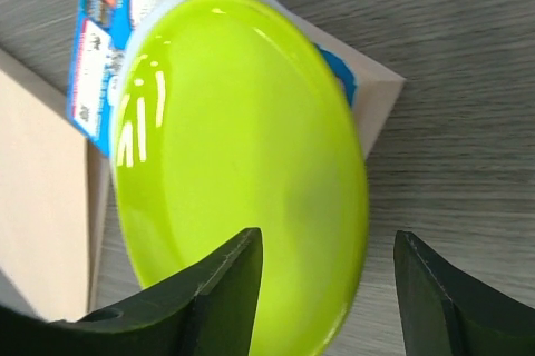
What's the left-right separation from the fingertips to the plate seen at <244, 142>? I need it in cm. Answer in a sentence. Centering the tool tip on the plate seen at <244, 142> calls for a sideways translation of 3.3 cm to the left.
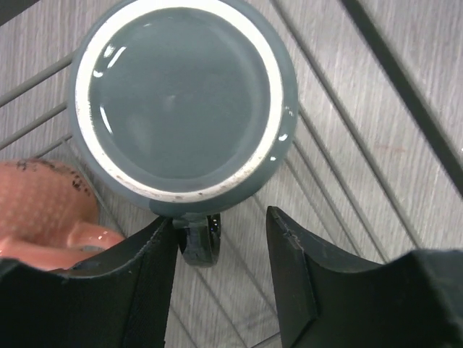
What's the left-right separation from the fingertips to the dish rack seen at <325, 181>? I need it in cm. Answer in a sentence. Centering the tool tip on the dish rack seen at <325, 181> calls for a sideways translation of 7.3 cm to the right.
